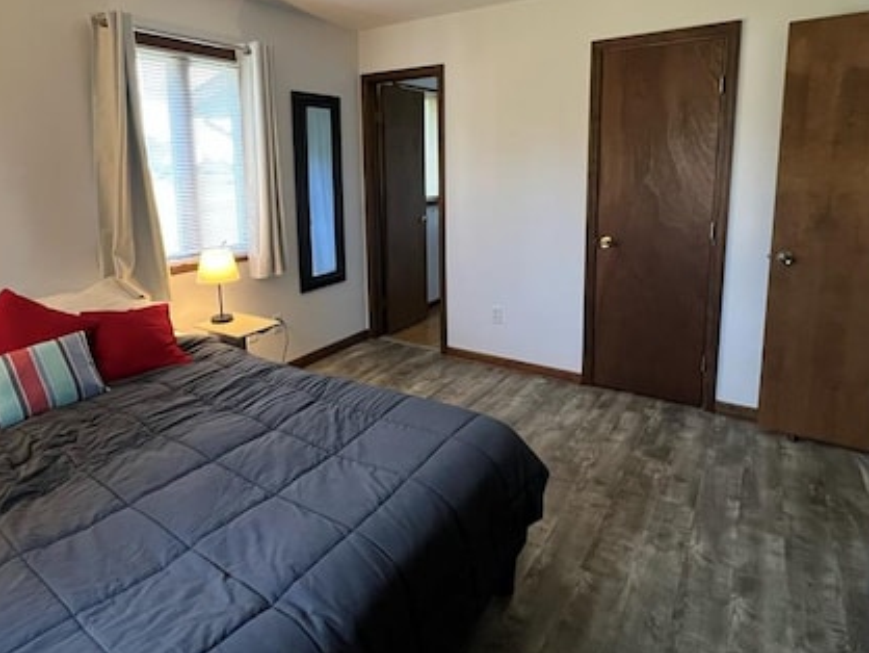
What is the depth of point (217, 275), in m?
2.945
